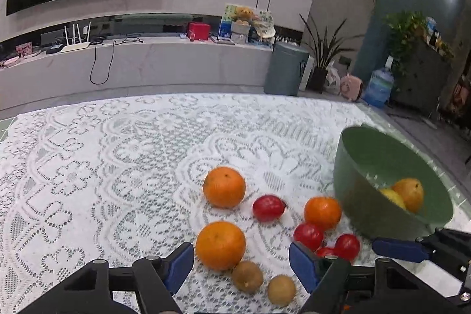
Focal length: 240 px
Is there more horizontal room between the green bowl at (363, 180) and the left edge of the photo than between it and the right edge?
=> yes
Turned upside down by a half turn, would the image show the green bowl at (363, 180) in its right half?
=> no
